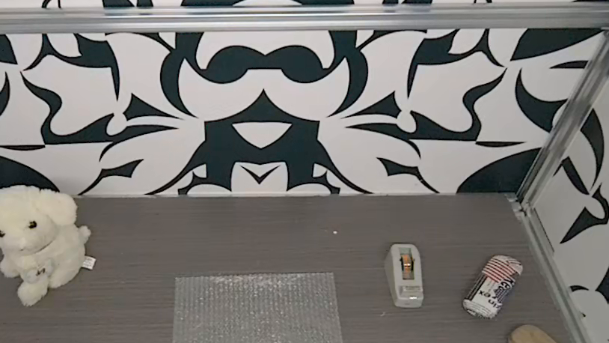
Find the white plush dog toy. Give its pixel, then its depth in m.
(45, 246), 0.989 m
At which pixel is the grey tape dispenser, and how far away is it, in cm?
(405, 263), 105.5 cm
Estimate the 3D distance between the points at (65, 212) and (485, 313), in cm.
76.3
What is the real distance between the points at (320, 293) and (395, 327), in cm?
14.9
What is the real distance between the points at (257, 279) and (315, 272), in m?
0.110
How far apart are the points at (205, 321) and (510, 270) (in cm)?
58.1
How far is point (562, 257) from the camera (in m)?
1.175
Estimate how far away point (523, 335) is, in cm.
98.9
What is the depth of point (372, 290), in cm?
107.5
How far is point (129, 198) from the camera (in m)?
1.243
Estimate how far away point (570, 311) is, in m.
1.108
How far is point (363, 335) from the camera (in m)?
1.012
